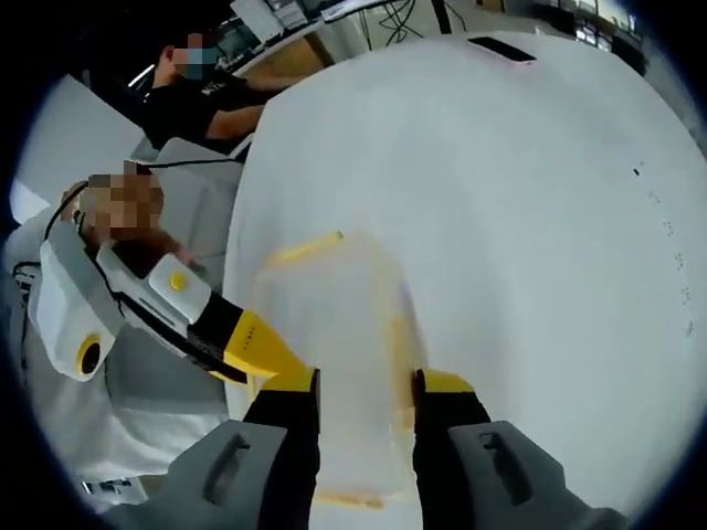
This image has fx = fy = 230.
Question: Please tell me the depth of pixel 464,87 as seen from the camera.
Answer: 9.4 inches

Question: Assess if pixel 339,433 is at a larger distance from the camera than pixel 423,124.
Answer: No

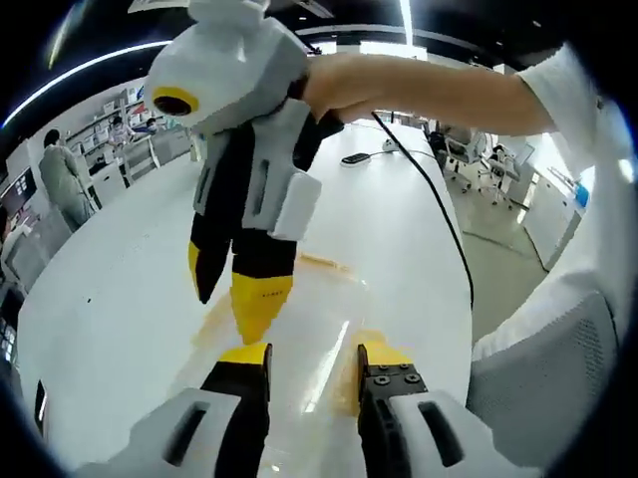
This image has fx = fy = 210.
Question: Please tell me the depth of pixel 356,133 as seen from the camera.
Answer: 36.8 inches

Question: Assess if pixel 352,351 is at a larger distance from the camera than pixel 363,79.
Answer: Yes

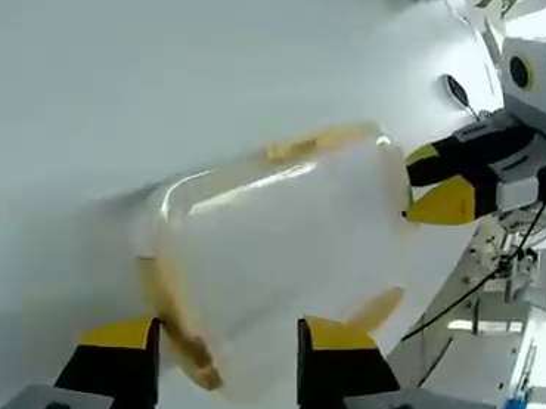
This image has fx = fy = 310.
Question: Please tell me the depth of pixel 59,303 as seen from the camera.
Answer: 5.2 inches

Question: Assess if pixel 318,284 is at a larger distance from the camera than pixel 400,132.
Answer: No

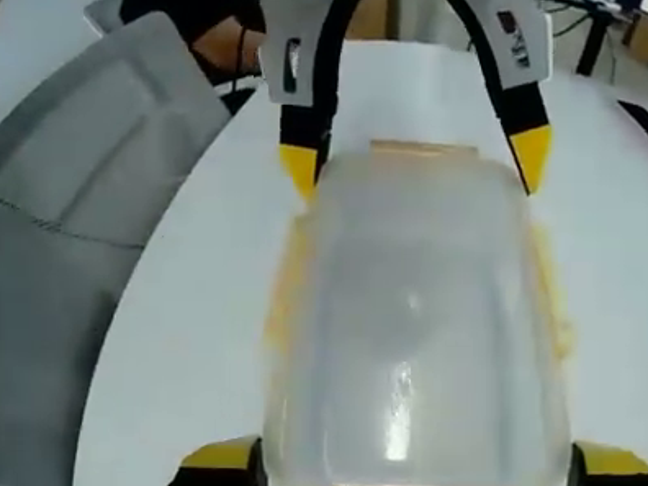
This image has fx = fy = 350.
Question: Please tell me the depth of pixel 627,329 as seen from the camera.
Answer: 6.4 inches

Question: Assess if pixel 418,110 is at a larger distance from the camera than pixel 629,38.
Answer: No

